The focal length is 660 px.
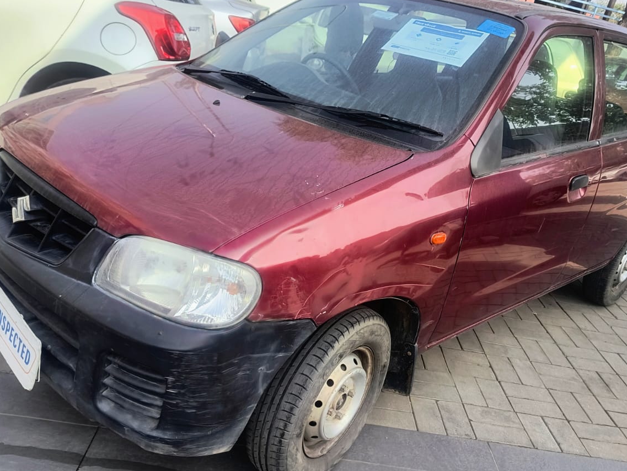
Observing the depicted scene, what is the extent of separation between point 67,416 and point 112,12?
315 centimetres

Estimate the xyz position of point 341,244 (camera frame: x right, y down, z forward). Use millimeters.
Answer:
(91, 28, 2125)

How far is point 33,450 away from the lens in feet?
7.98

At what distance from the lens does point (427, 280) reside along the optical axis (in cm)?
253

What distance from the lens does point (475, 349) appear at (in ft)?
12.6

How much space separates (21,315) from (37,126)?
28.8 inches

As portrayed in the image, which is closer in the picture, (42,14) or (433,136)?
(433,136)

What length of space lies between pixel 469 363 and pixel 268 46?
2015 millimetres

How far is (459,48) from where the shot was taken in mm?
2902

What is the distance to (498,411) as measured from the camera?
330cm

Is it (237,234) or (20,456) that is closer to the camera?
(237,234)

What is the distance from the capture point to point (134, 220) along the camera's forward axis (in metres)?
2.01

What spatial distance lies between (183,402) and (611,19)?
2187 centimetres

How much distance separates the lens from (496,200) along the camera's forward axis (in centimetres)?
271

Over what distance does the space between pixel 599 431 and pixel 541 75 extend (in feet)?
5.90

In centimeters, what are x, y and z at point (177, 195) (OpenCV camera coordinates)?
(-43, -12, 208)

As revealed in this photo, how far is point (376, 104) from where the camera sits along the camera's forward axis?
277 cm

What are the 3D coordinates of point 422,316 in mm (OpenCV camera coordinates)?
(437, 321, 2646)

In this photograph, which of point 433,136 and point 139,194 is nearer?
point 139,194

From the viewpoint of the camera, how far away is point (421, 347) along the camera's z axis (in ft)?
9.13

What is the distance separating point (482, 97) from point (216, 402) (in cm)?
161

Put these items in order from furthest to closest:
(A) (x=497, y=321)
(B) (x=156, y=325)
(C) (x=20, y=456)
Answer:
(A) (x=497, y=321) → (C) (x=20, y=456) → (B) (x=156, y=325)

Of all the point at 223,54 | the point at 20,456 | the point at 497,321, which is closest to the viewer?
the point at 20,456
